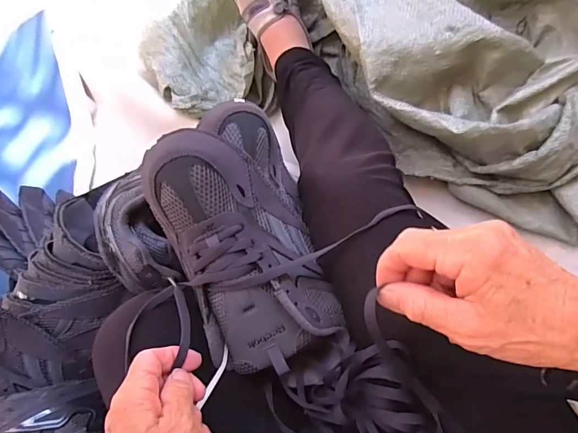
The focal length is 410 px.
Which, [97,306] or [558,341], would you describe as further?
[97,306]

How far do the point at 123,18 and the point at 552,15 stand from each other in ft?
2.386

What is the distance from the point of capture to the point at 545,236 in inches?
26.76

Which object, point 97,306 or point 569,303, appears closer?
point 569,303

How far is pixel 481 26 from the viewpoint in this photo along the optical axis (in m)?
0.593

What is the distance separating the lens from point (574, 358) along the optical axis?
0.204 m

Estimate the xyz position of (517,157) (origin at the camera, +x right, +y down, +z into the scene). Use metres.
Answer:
(0.322, -0.080, 0.618)

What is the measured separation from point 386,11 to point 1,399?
2.230ft

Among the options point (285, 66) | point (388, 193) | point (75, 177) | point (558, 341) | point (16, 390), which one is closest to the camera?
point (558, 341)

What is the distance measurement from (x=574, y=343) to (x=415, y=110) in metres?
0.447

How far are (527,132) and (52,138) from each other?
0.798 m

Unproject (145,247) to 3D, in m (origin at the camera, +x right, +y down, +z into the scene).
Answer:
(-0.144, 0.033, 0.399)

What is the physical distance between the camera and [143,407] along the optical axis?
9.32 inches

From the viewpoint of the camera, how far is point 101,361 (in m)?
0.345

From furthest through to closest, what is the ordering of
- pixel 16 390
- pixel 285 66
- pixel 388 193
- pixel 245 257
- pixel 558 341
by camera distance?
pixel 285 66
pixel 16 390
pixel 388 193
pixel 245 257
pixel 558 341

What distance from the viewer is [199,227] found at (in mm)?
330

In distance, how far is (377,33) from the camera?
1.948 feet

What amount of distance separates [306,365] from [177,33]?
57.9 cm

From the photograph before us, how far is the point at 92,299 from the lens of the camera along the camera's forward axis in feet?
1.440

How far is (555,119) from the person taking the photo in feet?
1.983

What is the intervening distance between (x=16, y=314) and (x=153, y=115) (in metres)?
0.404

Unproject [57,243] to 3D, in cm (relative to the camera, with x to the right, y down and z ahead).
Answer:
(-27.7, 3.3, 47.4)

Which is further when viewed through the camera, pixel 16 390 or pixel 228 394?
pixel 16 390
